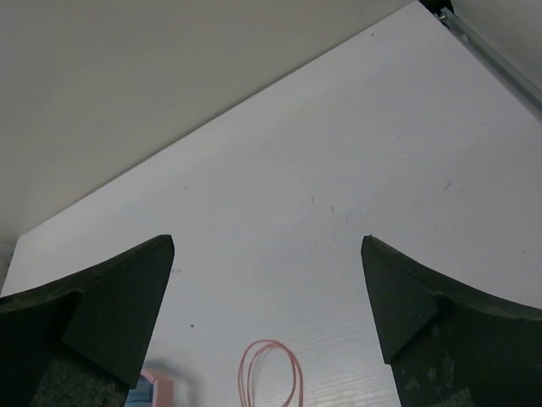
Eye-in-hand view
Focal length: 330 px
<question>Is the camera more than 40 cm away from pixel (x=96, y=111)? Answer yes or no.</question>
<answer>Yes</answer>
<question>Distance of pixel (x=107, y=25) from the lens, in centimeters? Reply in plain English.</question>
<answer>Pixel (x=107, y=25) is at a depth of 51.8 cm.</answer>
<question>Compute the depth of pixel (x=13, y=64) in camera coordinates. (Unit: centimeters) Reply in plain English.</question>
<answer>Pixel (x=13, y=64) sits 53.6 cm from the camera.</answer>
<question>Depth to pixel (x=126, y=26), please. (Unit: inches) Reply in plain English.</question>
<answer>From where the picture was taken, pixel (x=126, y=26) is about 20.7 in away.</answer>
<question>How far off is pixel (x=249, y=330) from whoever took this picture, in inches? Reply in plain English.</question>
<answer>The camera sees pixel (x=249, y=330) at a depth of 17.4 in.</answer>
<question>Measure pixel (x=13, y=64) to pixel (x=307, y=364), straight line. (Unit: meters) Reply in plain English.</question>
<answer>Pixel (x=13, y=64) and pixel (x=307, y=364) sit about 0.641 m from each other.</answer>
